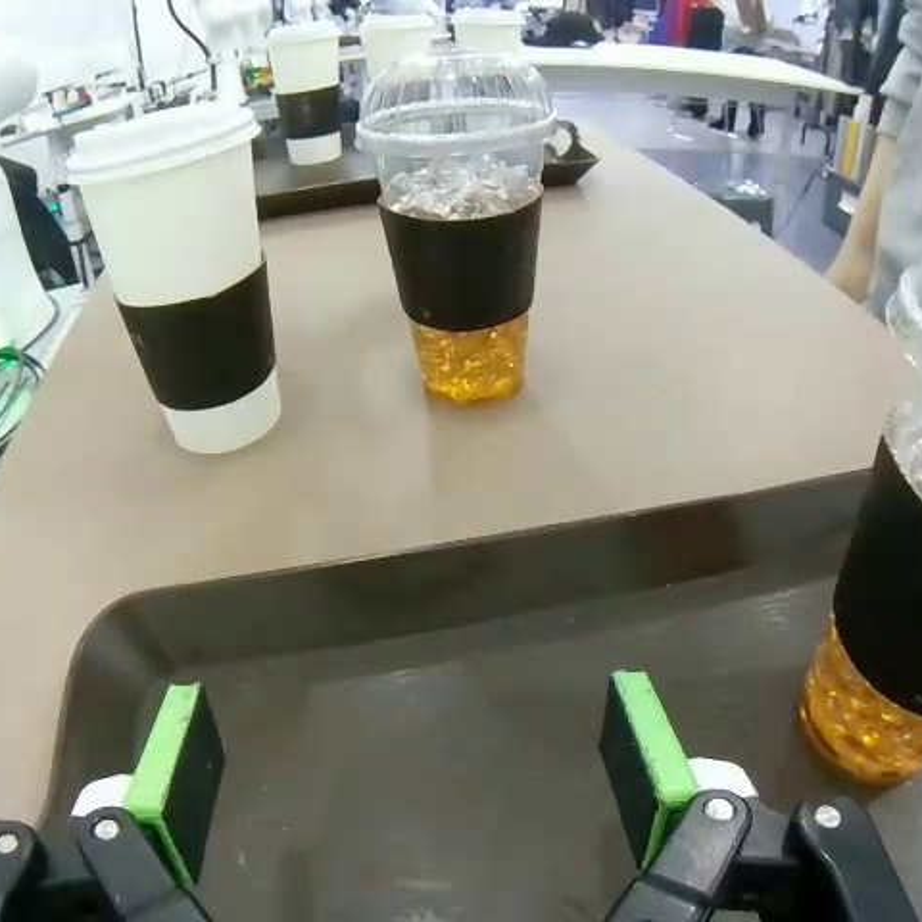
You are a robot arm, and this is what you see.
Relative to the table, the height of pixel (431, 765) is 0.0 inches.
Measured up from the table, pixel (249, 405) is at 0.8 inches.
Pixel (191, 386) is 1.7 inches above the table.
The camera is 8.1 inches above the table.
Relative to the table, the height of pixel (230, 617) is 0.8 inches.
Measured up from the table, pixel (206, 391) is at 1.5 inches.
